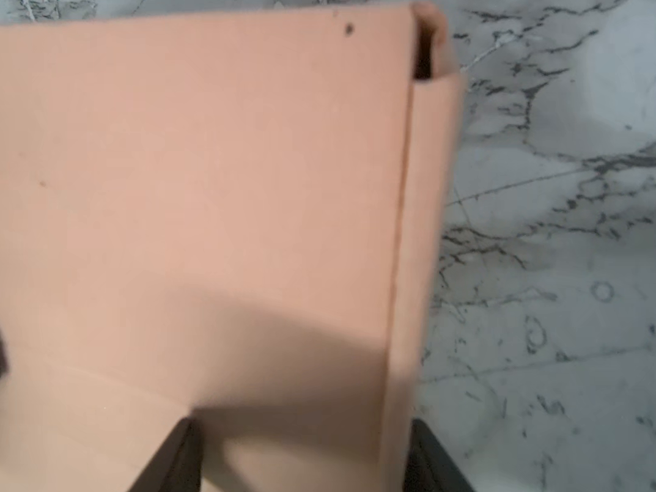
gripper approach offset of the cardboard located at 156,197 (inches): 0.4
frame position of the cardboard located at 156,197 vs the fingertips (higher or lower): higher
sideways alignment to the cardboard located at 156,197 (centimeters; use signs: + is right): -3.0
